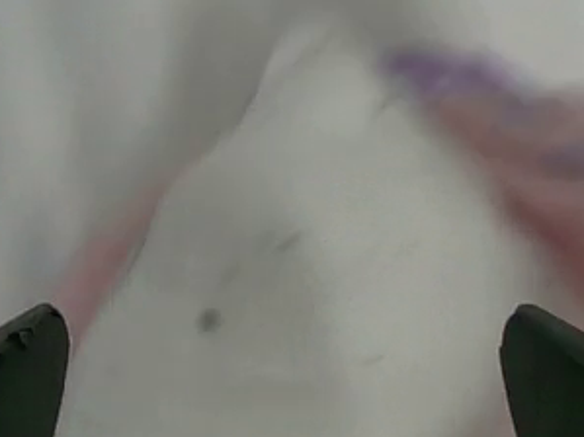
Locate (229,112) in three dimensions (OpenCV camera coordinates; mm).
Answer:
(-30, -51, 364)

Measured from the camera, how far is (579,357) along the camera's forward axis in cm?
11.1

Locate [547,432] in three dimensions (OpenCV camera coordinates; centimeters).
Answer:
(4.1, 3.4, 12.4)

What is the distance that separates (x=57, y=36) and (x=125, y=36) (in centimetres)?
3.0

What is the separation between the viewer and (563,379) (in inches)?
4.57

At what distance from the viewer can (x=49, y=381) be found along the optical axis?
5.41 inches

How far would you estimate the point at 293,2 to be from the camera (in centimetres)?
37.8

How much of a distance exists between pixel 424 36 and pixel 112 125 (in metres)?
0.169

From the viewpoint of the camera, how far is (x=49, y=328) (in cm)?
13.8

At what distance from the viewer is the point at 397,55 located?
1.292 ft

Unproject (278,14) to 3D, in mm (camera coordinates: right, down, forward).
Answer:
(-7, -100, 375)

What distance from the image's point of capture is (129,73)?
350mm

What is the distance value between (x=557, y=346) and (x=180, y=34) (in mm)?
279

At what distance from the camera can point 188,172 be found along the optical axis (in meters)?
0.352

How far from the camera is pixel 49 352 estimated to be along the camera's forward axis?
13.8 centimetres
